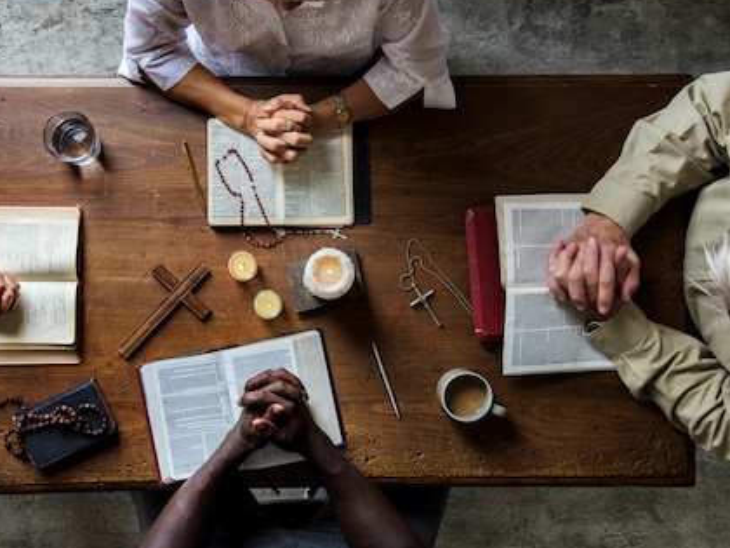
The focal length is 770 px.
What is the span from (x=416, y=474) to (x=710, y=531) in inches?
56.8

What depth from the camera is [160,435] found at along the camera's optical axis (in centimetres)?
167

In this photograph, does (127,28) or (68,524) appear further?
(68,524)

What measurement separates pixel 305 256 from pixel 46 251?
574 millimetres

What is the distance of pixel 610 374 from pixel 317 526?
807 millimetres

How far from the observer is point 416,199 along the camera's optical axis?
5.78 ft

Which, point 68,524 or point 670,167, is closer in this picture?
point 670,167

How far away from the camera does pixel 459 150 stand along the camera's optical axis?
178 cm

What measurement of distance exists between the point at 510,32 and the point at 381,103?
111 centimetres

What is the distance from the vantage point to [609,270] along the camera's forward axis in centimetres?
164

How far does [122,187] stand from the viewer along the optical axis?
1.71 m

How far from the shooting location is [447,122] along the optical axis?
1.79m

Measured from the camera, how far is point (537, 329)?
68.0 inches

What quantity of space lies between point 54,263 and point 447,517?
1552 mm

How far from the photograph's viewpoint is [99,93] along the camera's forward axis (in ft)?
5.67

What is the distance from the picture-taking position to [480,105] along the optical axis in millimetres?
1792

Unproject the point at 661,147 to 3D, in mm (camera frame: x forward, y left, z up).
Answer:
(1704, -644, 276)

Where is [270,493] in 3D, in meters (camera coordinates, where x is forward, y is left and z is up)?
(2.44, 0.31, -0.70)

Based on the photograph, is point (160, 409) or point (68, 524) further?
point (68, 524)

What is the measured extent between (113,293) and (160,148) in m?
0.34

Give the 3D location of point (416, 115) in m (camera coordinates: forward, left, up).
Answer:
(1.79, -0.12, 0.37)
